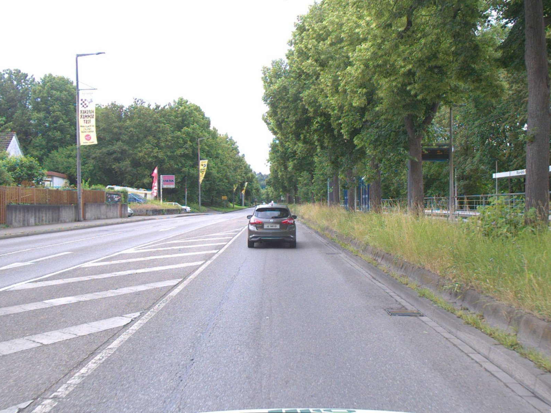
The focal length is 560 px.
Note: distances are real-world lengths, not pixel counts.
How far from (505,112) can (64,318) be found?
38328 mm

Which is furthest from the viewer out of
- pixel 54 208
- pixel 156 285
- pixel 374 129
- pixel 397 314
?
pixel 54 208

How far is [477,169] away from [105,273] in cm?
4940

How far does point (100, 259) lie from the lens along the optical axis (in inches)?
594

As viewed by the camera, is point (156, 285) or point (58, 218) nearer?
point (156, 285)

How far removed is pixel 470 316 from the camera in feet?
22.1

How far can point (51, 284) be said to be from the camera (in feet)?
34.2

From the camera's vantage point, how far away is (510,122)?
37.7m

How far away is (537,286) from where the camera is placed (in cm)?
596

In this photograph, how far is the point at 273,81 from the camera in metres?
26.7

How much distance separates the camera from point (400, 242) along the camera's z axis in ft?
40.1

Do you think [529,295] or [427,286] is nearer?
[529,295]

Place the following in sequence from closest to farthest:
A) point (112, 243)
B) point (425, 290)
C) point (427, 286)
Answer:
point (425, 290) < point (427, 286) < point (112, 243)

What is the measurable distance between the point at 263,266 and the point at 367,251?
12.5 ft

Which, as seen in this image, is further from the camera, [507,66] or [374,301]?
[507,66]

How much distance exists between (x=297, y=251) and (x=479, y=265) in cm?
1129

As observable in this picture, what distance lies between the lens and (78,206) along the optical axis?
3887 cm

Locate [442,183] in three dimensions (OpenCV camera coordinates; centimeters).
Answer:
(1921, -246, 6370)

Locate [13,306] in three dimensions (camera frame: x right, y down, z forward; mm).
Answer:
(-3775, 1381, 8078)

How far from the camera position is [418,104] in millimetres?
16799

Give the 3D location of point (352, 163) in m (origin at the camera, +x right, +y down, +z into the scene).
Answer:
(3.88, -2.09, 28.13)

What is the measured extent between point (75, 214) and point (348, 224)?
23.4m

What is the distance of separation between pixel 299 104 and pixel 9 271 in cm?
1599
